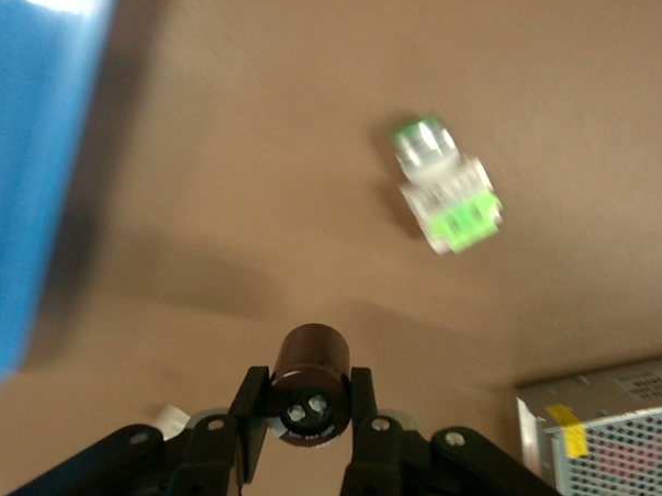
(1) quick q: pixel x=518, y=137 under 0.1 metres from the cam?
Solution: Nope.
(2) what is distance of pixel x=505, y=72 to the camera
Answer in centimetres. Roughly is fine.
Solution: 21 centimetres.
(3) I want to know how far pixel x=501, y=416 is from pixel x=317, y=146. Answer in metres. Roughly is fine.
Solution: 0.20 metres.
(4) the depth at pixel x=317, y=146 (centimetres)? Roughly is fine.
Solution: 22 centimetres.
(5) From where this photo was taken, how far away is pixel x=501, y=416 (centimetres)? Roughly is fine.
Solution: 27 centimetres.
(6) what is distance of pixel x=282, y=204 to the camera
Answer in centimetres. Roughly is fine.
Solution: 23 centimetres.
